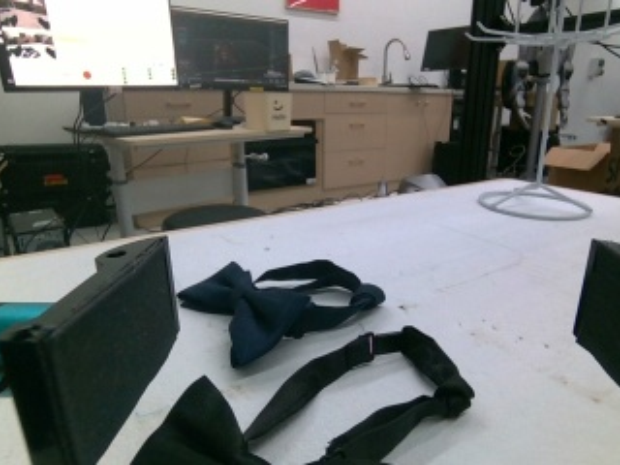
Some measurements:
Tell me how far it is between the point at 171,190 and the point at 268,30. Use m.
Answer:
Just about 0.861 m.
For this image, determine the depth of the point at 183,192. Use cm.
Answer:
About 198.2 cm.
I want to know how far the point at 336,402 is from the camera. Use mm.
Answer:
196 mm, roughly.
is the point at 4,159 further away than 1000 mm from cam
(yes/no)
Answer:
Yes.
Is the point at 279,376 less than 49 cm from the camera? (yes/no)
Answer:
Yes.
